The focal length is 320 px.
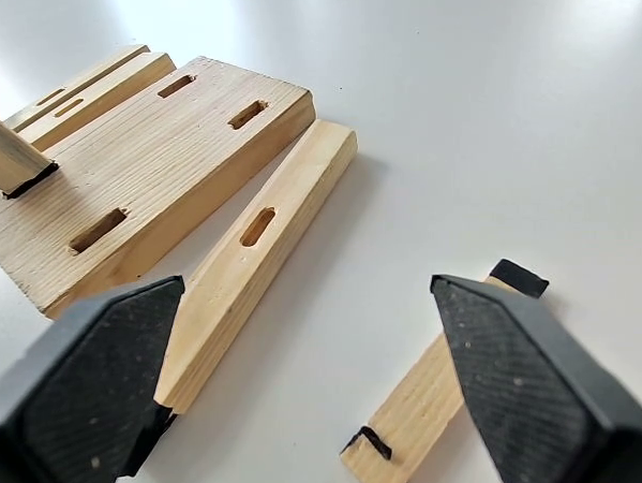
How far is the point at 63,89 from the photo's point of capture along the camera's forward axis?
0.311 metres

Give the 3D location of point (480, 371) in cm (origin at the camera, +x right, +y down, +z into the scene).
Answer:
(3.7, 3.0, 7.4)

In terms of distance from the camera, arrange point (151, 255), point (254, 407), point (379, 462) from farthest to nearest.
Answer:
point (151, 255)
point (254, 407)
point (379, 462)

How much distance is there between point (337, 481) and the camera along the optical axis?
0.414 feet

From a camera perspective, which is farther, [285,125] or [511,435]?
[285,125]

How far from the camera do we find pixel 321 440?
0.136 m

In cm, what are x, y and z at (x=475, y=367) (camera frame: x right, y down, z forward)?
(3.7, 3.0, 7.6)

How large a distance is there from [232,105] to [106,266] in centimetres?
14.9

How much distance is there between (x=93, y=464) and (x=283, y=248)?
0.443 feet

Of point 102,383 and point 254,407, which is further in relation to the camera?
point 254,407

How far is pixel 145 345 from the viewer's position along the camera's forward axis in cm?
7.8

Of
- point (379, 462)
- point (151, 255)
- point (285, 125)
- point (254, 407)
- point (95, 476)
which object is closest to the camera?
point (95, 476)

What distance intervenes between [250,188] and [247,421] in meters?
0.153

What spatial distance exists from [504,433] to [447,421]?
0.072 m

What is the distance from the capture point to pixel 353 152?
237mm

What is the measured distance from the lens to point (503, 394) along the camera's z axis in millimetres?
66

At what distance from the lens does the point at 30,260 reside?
183 millimetres

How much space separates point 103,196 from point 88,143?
2.68 inches

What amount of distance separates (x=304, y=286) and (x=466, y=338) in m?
0.112

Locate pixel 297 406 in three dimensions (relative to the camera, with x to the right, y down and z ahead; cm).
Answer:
(-1.1, 7.6, 14.6)

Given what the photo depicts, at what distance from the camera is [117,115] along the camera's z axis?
0.266 meters

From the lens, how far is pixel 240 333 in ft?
0.558

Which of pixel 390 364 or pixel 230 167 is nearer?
pixel 390 364
